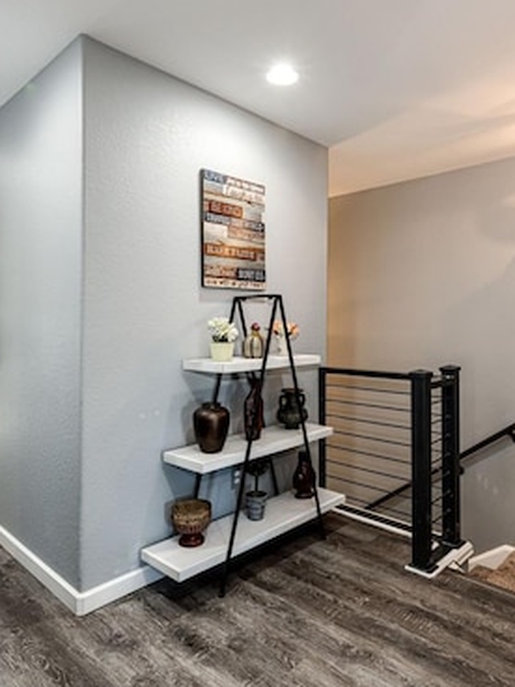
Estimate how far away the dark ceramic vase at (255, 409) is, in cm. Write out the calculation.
Edge pixels: (251, 376), (255, 440)
True span ≈ 34.6 cm
Apparent span = √((255 − 251)² + (440 − 376)²) = 64 px
Focal length ≈ 500 px
Depth = focal length × true span / apparent span = 500 × 34.6 / 64 = 270.3 cm
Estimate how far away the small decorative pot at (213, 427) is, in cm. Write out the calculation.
Edge pixels: (211, 400), (211, 453)
True span ≈ 26.2 cm
Apparent span = 453 − 400 = 53 px
Depth = focal length × true span / apparent span = 500 × 26.2 / 53 = 247.2 cm
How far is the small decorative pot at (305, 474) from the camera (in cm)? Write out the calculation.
Edge pixels: (303, 451), (303, 499)
True span ≈ 29.0 cm
Apparent span = 499 − 451 = 48 px
Depth = focal length × true span / apparent span = 500 × 29.0 / 48 = 302.1 cm
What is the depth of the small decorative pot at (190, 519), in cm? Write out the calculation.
Edge pixels: (190, 497), (190, 547)
True span ≈ 24.7 cm
Apparent span = 547 − 497 = 50 px
Depth = focal length × true span / apparent span = 500 × 24.7 / 50 = 247.0 cm
